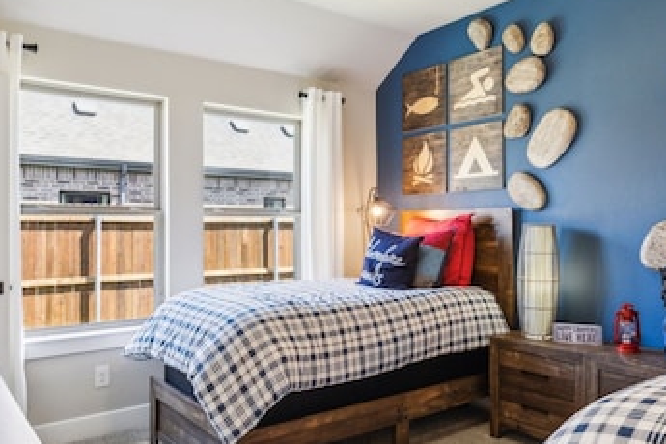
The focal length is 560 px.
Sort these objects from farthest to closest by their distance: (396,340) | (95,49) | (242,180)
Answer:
(242,180)
(95,49)
(396,340)

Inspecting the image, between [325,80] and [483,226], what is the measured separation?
1.69m

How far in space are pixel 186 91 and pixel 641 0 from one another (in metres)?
2.73

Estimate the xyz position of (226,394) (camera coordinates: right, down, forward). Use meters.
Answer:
(-0.43, 0.70, 2.29)

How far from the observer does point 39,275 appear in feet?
11.0

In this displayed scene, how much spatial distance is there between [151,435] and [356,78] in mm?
2942

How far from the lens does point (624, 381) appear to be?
8.49 ft

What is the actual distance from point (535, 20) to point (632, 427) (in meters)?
2.99

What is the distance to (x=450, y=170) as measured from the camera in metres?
4.03

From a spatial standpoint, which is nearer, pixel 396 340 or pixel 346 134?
pixel 396 340

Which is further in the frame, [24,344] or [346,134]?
[346,134]

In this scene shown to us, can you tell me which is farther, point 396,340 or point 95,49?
point 95,49

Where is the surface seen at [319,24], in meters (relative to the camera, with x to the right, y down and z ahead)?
(-0.09, -1.36, 3.88)

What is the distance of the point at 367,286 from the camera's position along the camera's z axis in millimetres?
3374

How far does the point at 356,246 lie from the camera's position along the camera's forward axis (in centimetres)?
459

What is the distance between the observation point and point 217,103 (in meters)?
3.85

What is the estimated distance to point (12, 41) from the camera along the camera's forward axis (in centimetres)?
303

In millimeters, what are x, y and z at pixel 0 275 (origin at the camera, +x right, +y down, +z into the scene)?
(-1683, 271, 2908)

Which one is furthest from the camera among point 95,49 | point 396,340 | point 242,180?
point 242,180

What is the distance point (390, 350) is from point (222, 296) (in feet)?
2.97

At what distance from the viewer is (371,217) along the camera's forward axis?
4.51 m

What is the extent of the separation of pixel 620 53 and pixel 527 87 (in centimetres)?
57

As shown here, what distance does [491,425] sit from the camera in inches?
124
